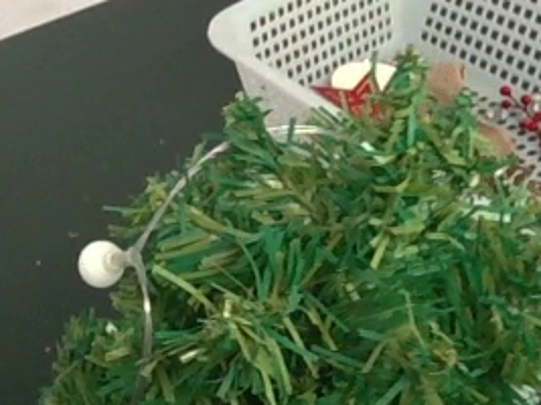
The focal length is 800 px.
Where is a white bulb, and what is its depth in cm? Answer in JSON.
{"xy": [100, 264], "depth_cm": 26.5}
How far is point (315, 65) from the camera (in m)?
0.683
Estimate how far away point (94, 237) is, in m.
0.582
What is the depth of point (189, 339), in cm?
19.4
